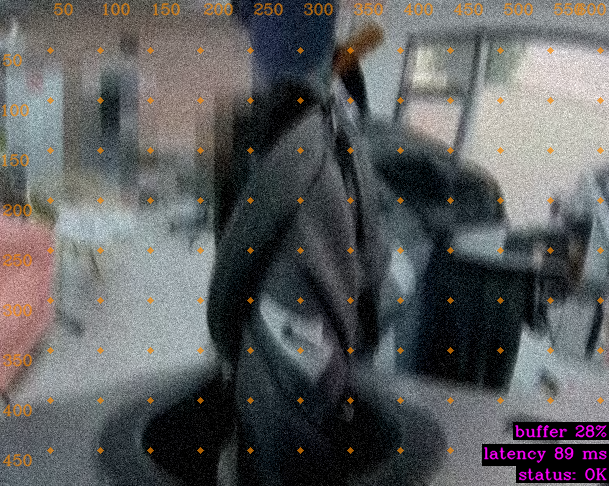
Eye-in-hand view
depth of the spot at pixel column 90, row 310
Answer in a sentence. The depth of the spot at pixel column 90, row 310 is 37.2 inches.
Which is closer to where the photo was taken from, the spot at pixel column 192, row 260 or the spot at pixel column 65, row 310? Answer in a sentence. Checking the spot at pixel column 192, row 260 against the spot at pixel column 65, row 310, the one with less depth is the spot at pixel column 65, row 310.
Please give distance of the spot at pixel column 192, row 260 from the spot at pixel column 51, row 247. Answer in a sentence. The actual distance between the spot at pixel column 192, row 260 and the spot at pixel column 51, row 247 is close to 42.2 inches.
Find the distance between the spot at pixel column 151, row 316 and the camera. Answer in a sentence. The spot at pixel column 151, row 316 has a depth from the camera of 42.6 inches.
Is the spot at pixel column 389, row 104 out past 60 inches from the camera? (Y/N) Y
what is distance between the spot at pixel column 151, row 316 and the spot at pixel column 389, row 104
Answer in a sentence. The vector from the spot at pixel column 151, row 316 to the spot at pixel column 389, row 104 has a length of 126.7 inches.
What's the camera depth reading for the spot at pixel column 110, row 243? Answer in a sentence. The range from the camera to the spot at pixel column 110, row 243 is 32.6 inches.
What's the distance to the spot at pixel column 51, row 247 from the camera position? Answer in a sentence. In camera coordinates, the spot at pixel column 51, row 247 has a depth of 23.7 inches.
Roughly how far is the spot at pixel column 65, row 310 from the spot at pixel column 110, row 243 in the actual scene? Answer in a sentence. From the spot at pixel column 65, row 310 to the spot at pixel column 110, row 243 it is 22.6 inches.
